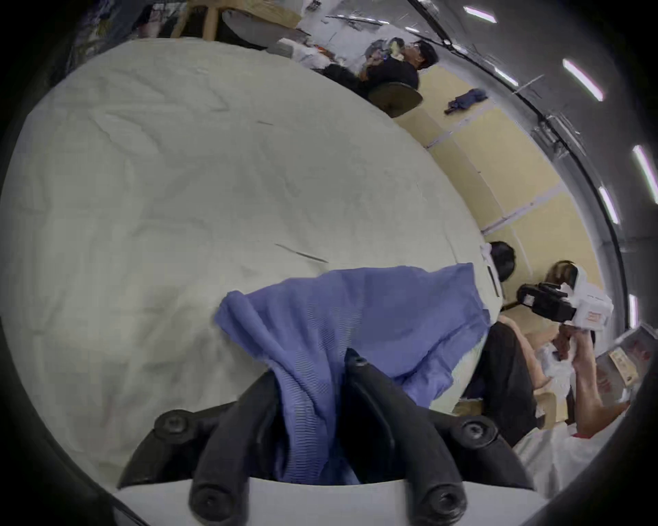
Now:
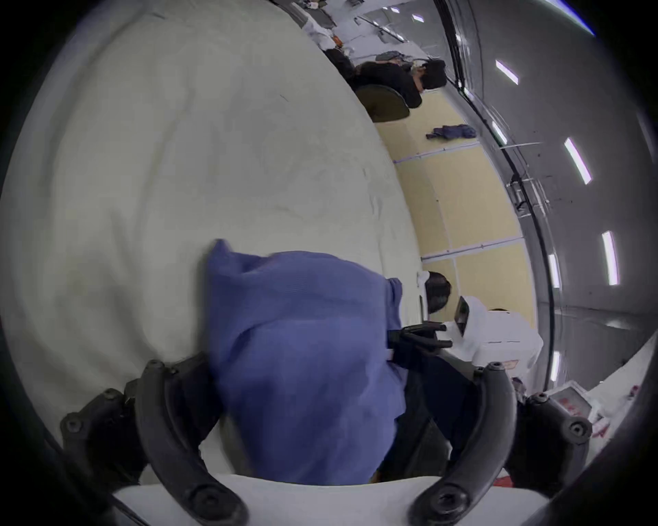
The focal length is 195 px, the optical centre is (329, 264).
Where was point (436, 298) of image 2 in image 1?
[504, 265]
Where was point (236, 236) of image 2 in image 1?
[402, 259]
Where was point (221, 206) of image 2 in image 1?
[393, 248]
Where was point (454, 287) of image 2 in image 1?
[518, 250]
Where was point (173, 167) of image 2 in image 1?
[376, 239]
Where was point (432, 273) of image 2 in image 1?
[493, 243]
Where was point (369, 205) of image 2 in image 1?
[433, 213]
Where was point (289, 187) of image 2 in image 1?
[404, 228]
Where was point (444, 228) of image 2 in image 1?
[493, 197]
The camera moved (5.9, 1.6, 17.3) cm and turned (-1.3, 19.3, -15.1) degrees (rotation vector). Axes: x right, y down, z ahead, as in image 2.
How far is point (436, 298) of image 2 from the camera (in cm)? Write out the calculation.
In image 1: (504, 265)
Lens distortion: too large to triangulate
Depth by eye ≈ 118.6 cm
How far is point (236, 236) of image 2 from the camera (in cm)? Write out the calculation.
In image 1: (402, 259)
Lens distortion: too large to triangulate
Depth by eye ≈ 9.6 cm
